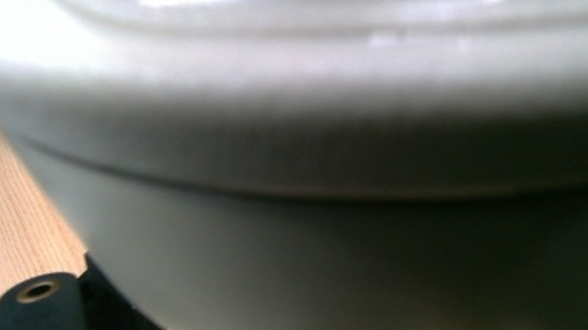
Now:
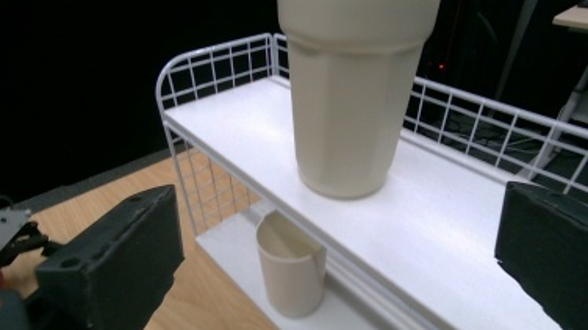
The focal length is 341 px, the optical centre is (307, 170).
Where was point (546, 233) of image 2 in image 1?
on the gripper
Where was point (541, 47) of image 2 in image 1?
out of view
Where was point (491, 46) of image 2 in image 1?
out of view
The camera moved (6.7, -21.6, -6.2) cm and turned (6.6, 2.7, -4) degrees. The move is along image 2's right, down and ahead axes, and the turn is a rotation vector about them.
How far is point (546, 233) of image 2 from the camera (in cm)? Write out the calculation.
Match in image 1: it moves with the camera, so can't triangulate
Depth ≈ 7.1 cm
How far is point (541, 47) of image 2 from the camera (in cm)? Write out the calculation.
Match in image 1: out of view, so can't triangulate
Depth ≈ 178.5 cm
